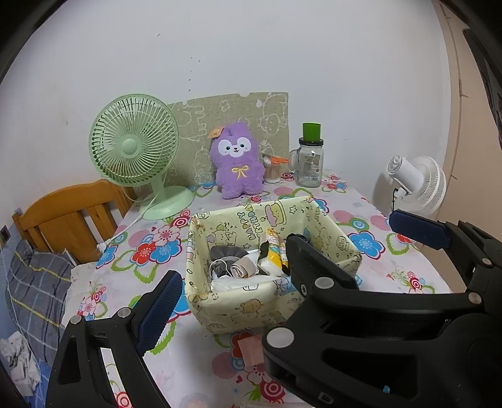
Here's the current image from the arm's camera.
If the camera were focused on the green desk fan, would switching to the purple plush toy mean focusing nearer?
no
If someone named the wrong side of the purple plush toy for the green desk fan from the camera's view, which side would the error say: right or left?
right
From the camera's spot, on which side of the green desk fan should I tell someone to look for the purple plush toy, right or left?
right
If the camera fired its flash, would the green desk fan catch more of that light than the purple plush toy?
yes
